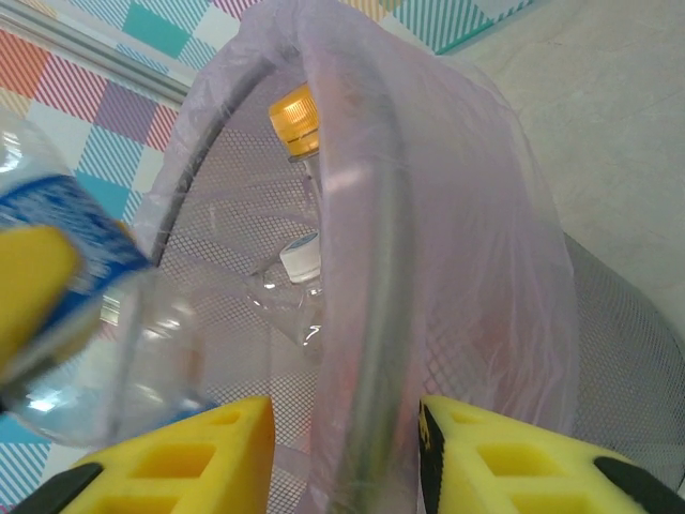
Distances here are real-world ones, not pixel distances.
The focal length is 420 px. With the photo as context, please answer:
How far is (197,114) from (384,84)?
0.171m

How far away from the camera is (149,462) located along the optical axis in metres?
0.066

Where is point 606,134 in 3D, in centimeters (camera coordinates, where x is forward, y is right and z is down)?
(34.4, 22.2, -10.2)

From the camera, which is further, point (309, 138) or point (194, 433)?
point (309, 138)

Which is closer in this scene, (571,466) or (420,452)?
(571,466)

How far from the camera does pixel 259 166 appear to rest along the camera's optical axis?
0.898ft

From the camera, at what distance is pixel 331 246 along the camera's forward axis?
0.283 ft

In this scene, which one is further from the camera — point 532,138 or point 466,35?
point 466,35

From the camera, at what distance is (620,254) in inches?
12.25

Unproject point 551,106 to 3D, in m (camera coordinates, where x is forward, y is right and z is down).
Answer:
(0.392, 0.202, -0.143)

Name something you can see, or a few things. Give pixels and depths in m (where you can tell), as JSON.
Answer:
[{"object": "white cap", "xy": [302, 257]}, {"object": "orange-capped bottle", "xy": [294, 123], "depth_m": 0.133}, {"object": "lilac bag", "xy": [492, 236]}, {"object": "blue-labelled bottle", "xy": [104, 242]}]

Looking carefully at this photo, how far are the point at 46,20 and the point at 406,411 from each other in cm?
85.4

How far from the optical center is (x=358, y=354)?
0.081 metres

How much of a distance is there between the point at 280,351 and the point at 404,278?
0.247 metres

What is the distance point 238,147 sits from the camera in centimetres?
26.0

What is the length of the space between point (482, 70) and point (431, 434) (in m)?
0.491

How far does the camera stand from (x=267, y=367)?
0.312 meters

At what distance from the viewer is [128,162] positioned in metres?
0.750
